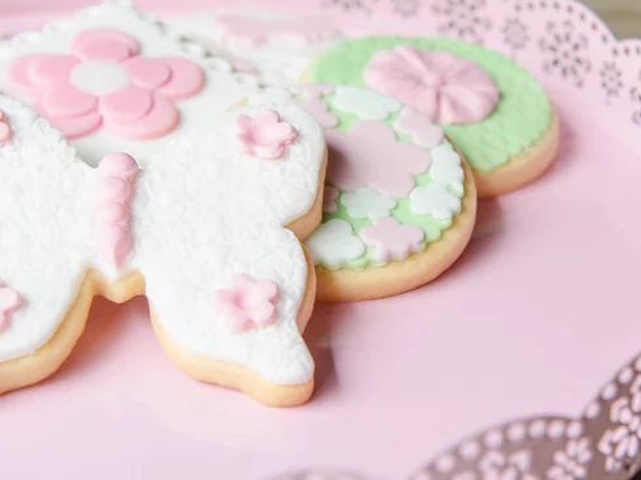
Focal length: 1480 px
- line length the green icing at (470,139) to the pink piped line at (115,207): 9.4cm.
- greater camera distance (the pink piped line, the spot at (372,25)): The spot at (372,25).
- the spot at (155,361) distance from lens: 30.6cm.
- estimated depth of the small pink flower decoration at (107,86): 34.8cm.
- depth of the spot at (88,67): 35.3cm.
